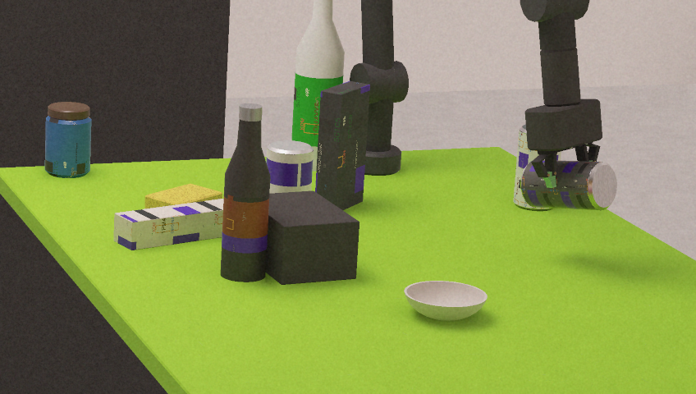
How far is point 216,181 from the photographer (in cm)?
330.2

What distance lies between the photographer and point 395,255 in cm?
298.4

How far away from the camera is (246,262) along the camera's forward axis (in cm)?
282.3

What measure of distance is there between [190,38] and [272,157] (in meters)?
1.37

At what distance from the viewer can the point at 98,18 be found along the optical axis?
4276 mm

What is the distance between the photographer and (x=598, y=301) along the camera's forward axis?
2839mm

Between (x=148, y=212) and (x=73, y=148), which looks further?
(x=73, y=148)

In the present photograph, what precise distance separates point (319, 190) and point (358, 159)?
0.08 m

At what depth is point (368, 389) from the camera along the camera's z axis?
247.3 cm

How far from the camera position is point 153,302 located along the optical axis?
2.73 meters

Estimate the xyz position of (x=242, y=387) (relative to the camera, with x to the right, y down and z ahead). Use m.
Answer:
(-0.120, 0.217, 2.457)

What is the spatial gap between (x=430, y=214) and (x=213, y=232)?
36.3 cm

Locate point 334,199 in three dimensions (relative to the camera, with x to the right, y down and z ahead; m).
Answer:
(-0.020, 0.004, 3.161)

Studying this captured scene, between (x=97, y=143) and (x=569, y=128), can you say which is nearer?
(x=569, y=128)

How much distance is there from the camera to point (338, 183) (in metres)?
3.16

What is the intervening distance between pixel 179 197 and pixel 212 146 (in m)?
1.35

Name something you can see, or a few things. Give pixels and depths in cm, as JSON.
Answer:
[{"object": "jar", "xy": [68, 139], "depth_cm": 325.0}, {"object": "box", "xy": [342, 144], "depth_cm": 314.7}]

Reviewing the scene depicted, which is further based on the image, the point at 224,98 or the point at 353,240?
the point at 224,98
